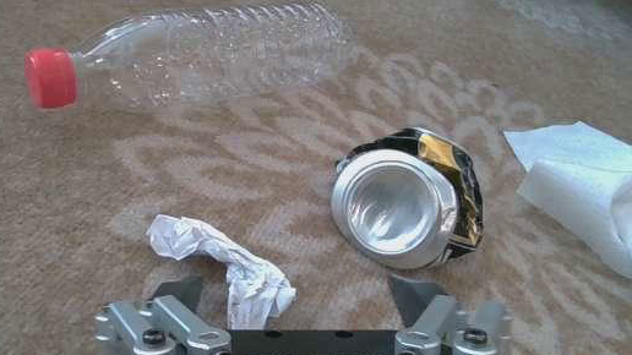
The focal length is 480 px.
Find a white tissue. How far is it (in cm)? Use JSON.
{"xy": [598, 200], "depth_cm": 31.3}
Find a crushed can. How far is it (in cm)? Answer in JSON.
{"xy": [402, 206], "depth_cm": 24.7}
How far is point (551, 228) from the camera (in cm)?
32.8
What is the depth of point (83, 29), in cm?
37.1
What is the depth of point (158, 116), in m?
0.312
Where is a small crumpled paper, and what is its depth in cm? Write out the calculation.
Position in the image: (212, 249)
Edge pixels: (171, 215), (273, 316)
Apparent span = sqrt((273 - 171)^2 + (316 - 215)^2) = 144 px
Actual span: about 7.0 cm
Depth = focal length * actual span / apparent span = 480 * 7.0 / 144 = 23.3 cm
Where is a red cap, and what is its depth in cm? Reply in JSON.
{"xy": [52, 78], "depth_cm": 25.4}
